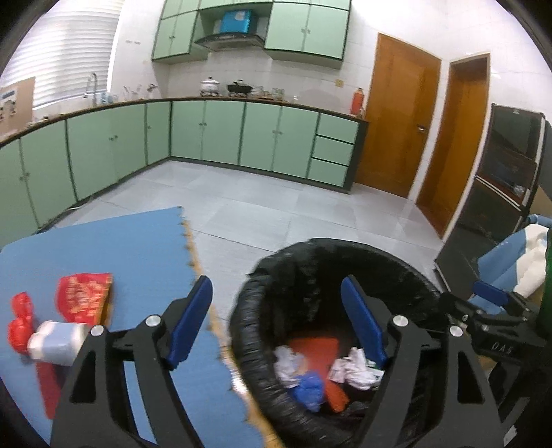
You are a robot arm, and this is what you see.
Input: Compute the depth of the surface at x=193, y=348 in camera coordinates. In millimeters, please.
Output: Estimated at 183 mm.
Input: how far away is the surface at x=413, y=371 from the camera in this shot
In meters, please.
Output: Somewhere near 0.045 m.
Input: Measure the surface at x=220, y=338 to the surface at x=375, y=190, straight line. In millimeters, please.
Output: About 2586 mm apart.
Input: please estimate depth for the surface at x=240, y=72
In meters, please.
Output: 2.110 m.
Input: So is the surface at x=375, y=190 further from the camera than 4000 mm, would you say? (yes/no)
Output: No.
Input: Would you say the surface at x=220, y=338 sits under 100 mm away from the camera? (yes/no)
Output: No.
